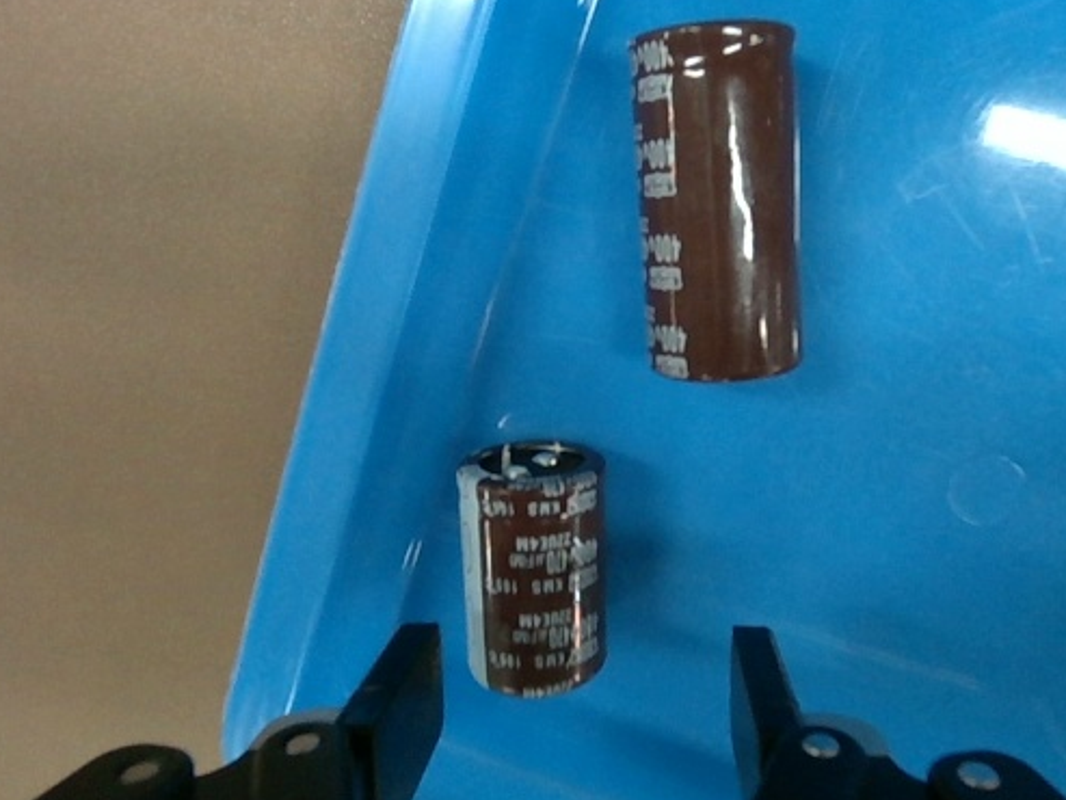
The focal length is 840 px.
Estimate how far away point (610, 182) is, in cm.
17.0
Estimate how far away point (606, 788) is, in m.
0.204
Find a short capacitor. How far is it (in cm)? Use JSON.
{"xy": [535, 565], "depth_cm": 16.3}
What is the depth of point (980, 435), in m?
0.176
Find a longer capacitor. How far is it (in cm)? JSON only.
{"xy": [716, 202], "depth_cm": 14.3}
